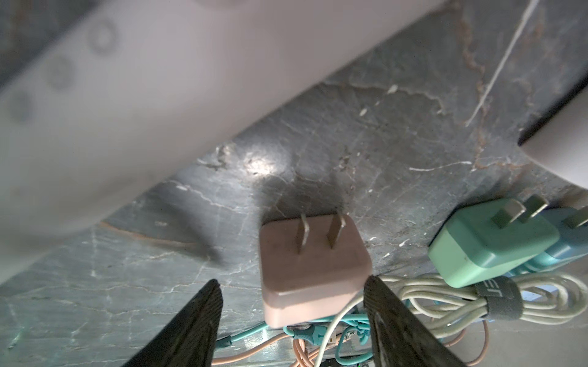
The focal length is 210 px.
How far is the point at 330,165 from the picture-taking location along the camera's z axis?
0.074m

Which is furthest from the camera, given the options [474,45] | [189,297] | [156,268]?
[189,297]

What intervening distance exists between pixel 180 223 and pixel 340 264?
2.38 inches

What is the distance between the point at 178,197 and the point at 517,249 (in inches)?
6.02

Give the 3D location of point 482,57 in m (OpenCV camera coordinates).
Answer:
(0.056, -0.032, 0.060)

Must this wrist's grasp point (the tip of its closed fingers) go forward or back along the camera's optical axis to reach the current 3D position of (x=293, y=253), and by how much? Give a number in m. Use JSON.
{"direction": "back", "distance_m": 0.020}

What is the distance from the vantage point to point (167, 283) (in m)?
0.100

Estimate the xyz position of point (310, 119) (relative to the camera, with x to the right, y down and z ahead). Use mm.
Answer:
(5, -16, 61)

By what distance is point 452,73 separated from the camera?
6.1cm

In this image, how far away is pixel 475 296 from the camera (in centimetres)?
12.9

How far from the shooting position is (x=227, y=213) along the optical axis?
0.078m

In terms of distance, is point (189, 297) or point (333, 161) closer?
point (333, 161)

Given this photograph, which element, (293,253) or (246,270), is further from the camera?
(246,270)

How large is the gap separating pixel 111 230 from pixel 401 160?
10.9 centimetres

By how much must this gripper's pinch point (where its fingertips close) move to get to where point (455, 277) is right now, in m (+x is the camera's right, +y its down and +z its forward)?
(0.095, 0.006, 0.025)

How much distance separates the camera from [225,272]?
0.105 m

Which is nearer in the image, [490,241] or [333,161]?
[333,161]

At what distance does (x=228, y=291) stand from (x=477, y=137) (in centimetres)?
14.1

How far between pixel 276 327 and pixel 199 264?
0.043m

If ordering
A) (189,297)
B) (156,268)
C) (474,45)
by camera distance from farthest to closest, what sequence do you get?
1. (189,297)
2. (156,268)
3. (474,45)

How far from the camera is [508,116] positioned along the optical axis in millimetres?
78

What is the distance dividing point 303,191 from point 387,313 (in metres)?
0.050

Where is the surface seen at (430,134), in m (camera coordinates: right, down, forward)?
(0.050, -0.014, 0.075)

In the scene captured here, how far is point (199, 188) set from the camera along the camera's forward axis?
6.8 cm

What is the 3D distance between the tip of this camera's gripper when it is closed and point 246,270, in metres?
0.028

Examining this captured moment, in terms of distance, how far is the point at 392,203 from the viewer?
0.323 feet

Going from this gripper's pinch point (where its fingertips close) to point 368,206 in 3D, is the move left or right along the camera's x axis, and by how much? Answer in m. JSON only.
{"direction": "right", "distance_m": 0.035}
